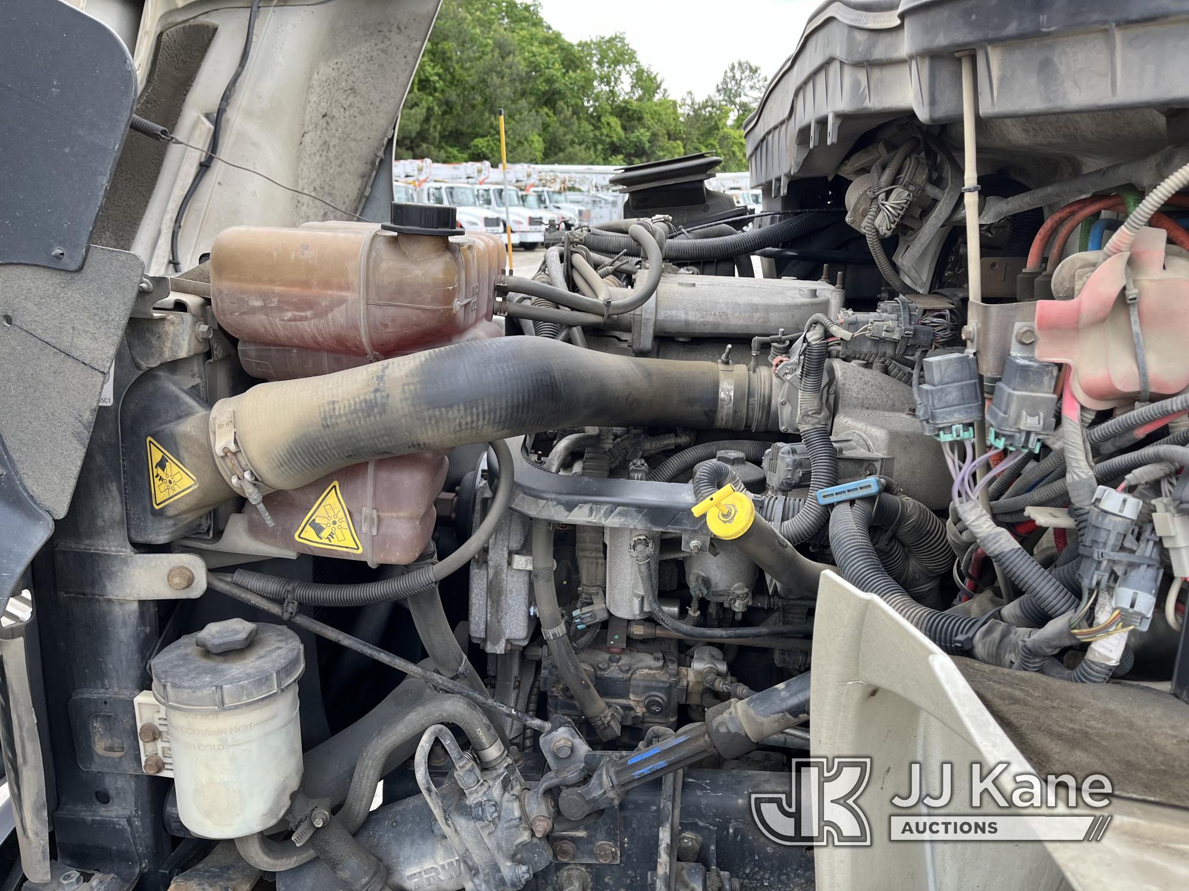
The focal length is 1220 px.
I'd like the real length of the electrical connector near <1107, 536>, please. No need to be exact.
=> That's around 0.1 m.
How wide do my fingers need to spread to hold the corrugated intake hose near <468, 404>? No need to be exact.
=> About 0.1 m across.
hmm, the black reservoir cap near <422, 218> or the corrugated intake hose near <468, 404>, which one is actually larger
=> It'd be the corrugated intake hose.
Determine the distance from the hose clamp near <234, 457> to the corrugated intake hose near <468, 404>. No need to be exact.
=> Roughly 0.3 m.
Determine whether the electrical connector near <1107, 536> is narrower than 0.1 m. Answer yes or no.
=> Yes.
